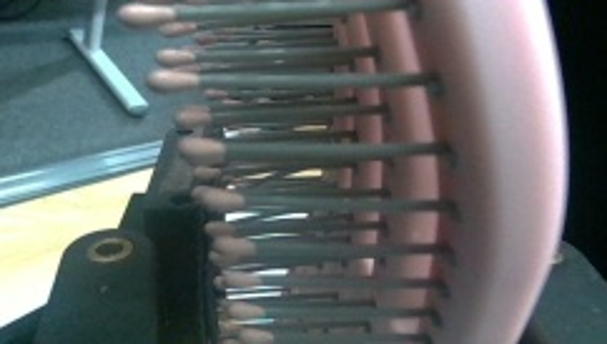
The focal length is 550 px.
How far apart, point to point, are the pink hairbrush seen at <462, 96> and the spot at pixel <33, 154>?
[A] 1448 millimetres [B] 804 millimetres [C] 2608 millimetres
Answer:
A
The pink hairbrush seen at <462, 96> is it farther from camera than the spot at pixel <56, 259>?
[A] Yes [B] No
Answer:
B
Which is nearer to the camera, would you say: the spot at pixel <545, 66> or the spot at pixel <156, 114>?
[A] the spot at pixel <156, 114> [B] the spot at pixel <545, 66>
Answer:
B
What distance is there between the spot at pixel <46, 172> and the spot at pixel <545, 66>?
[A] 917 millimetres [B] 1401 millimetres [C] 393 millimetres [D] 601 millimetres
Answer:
B
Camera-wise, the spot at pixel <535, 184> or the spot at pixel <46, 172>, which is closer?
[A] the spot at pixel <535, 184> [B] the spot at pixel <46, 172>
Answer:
A
